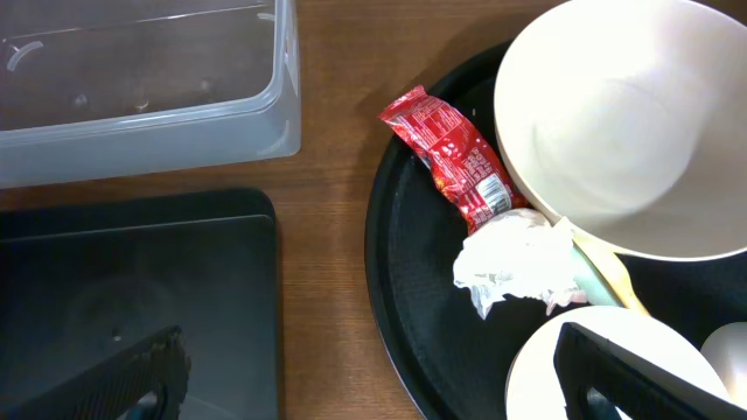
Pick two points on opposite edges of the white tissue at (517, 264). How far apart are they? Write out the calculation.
Physical size ≈ 7.7 cm
Edge pixels: (454, 278), (571, 253)
Size in pixels = sqrt((571 - 454)^2 + (278 - 253)^2) = 120 px
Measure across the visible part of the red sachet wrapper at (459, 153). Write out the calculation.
Physical size ≈ 4.4 cm
Edge pixels: (433, 174), (481, 137)
Size in pixels = sqrt((481 - 433)^2 + (174 - 137)^2) = 61 px
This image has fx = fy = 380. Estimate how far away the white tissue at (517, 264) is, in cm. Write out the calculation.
Distance from the camera = focal length * physical size / size in pixels = 380 * 7.7 / 120 = 24.4 cm
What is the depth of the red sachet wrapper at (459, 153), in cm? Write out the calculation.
Distance from the camera = focal length * physical size / size in pixels = 380 * 4.4 / 61 = 27.4 cm
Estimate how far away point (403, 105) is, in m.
0.288
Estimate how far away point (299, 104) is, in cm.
32.3
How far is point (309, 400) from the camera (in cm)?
26.0
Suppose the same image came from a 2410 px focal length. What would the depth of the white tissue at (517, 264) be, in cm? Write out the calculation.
Distance from the camera = focal length * physical size / size in pixels = 2410 * 7.7 / 120 = 154.6 cm
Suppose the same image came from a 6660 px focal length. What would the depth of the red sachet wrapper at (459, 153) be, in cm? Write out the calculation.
Distance from the camera = focal length * physical size / size in pixels = 6660 * 4.4 / 61 = 480.4 cm
